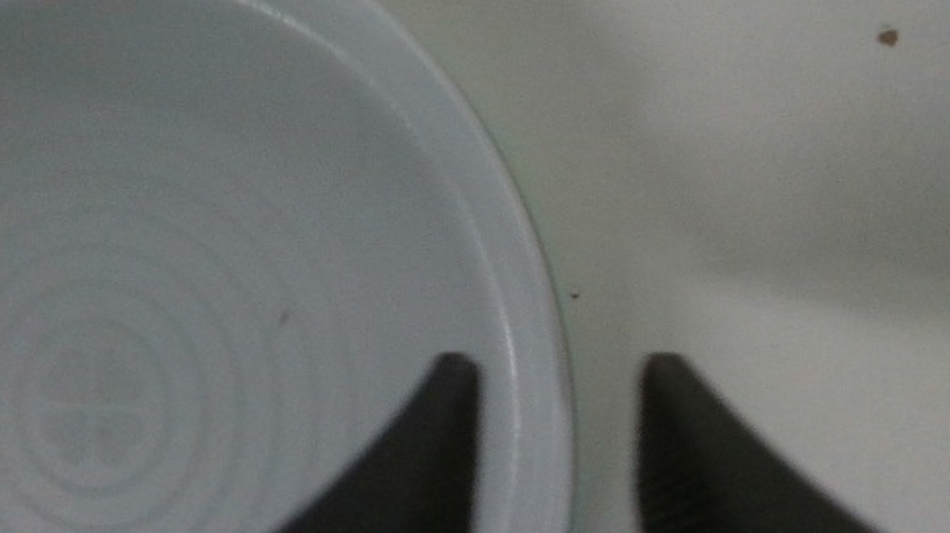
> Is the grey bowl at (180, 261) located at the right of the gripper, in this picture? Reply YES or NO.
NO
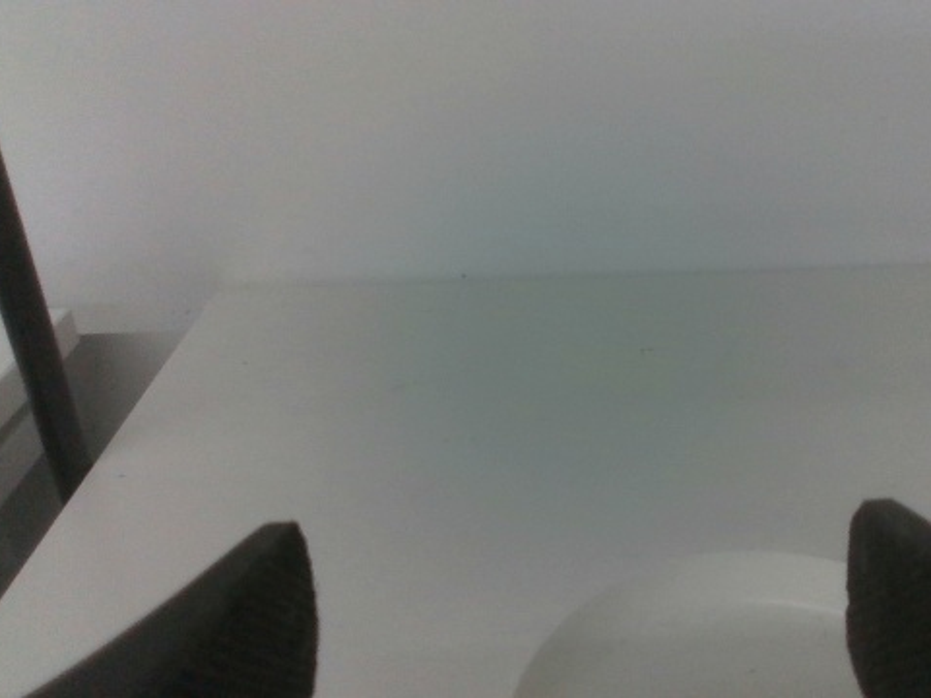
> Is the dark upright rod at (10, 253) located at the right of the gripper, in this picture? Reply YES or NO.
NO
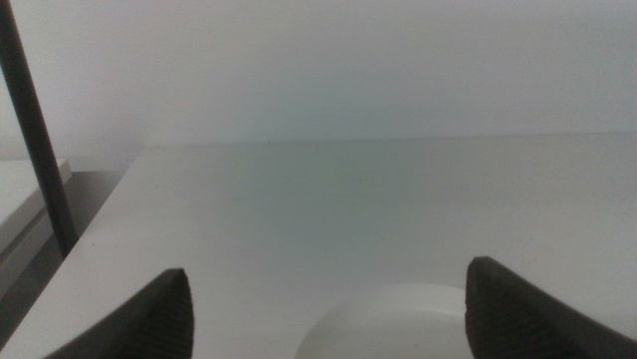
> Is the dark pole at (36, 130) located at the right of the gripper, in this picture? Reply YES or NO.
NO
